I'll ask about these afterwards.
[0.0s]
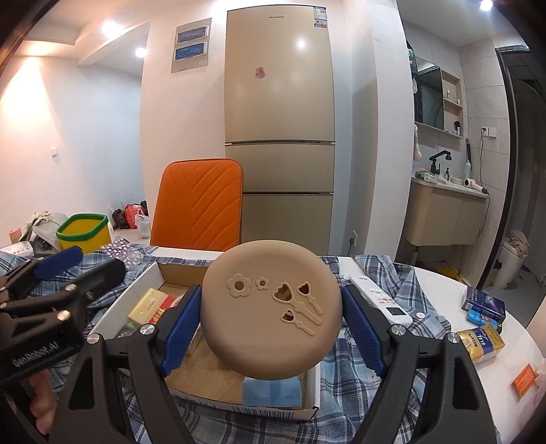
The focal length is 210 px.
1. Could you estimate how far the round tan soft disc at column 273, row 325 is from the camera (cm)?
Roughly 9.9cm.
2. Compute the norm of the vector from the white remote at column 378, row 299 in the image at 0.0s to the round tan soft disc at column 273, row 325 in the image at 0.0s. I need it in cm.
Roughly 20.3cm.
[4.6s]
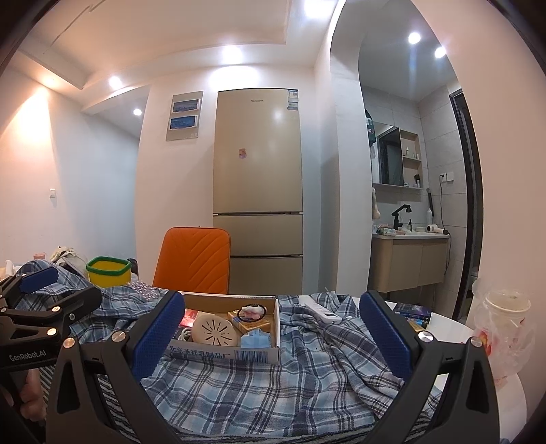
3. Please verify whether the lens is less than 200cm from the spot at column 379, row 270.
Yes.
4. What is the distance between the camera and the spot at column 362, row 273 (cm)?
Roughly 131.6cm.
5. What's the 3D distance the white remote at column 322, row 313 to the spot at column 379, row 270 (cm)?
Roughly 118.1cm.
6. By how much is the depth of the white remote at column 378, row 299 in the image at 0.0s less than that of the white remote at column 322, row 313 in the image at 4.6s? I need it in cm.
15.7cm.
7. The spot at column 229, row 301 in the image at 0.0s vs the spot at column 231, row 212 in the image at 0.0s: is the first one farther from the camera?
No.
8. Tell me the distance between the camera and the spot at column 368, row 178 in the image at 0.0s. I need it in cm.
Roughly 111.2cm.
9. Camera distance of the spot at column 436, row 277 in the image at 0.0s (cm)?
Roughly 31.1cm.
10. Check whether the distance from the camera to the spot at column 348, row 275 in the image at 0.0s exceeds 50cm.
No.
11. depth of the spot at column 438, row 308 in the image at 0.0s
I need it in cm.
Roughly 23.6cm.
